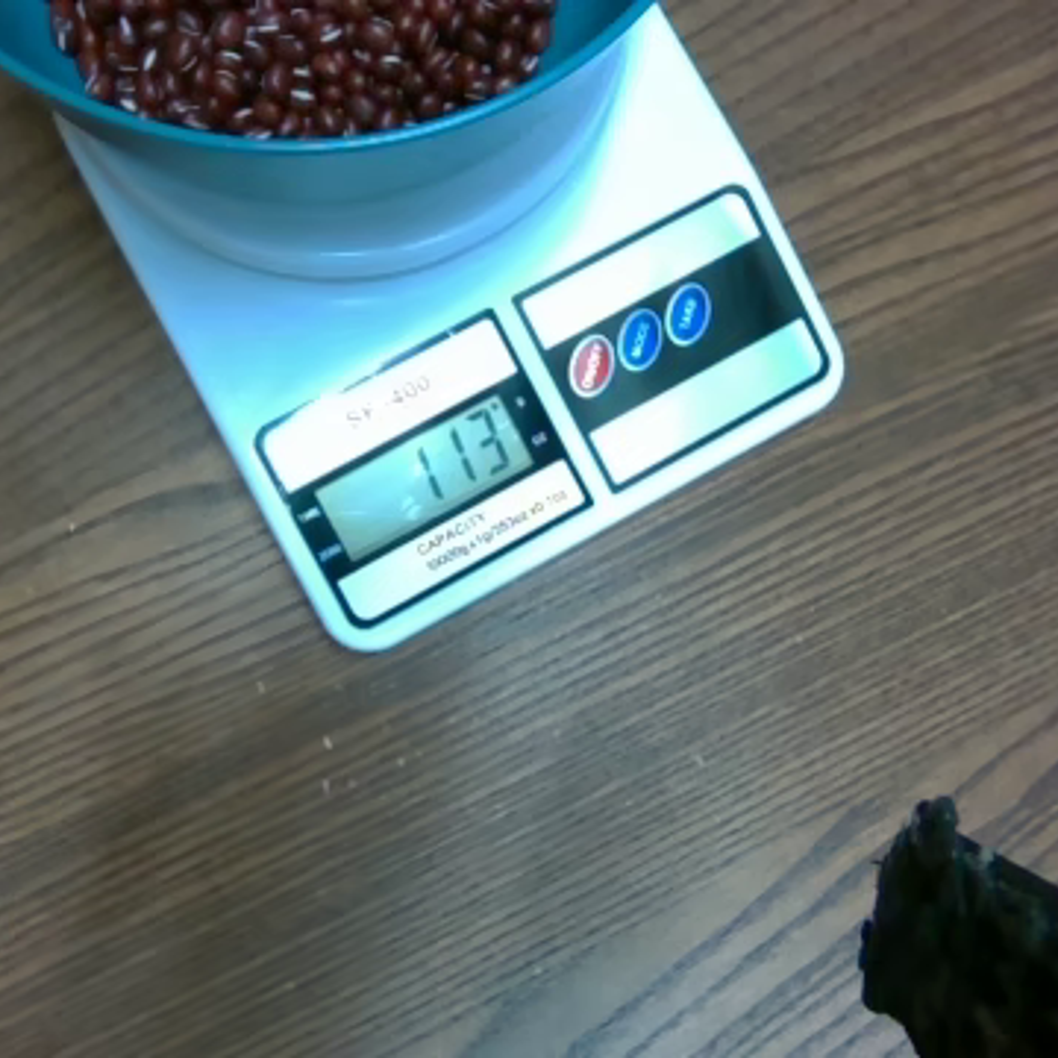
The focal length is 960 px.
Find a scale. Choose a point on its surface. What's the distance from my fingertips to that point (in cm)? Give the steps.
Where the fingertips would meet: at (431, 869), depth ≈ 9.5 cm
Scale: at (486, 354), depth ≈ 23.7 cm
Ahead = object depth − fingertip depth = 23.7 − 9.5 = 14.2 cm
Right of the fingertips ≈ 1.2 cm
Down from the fingertips ≈ -7.8 cm
Distance = √(ahead² + right² + down²) = √(14.2² + 1.2² + (-7.8)²) = 16.2 cm
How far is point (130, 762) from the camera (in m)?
0.244
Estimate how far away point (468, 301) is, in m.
0.236
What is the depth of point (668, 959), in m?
0.248
